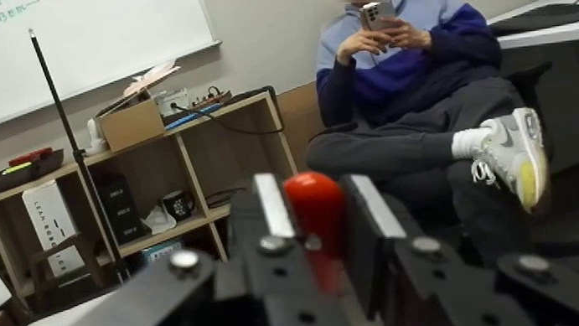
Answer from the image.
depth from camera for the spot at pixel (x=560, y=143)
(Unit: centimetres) Around 282.7 cm
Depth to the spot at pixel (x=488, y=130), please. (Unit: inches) Around 57.3 in
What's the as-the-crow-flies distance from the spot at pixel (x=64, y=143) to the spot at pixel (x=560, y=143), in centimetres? Around 206.6 cm
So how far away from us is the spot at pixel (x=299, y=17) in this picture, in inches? Around 92.9 in
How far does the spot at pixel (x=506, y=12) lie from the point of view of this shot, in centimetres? Around 258.5 cm
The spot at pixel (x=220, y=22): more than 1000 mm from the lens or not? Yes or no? Yes
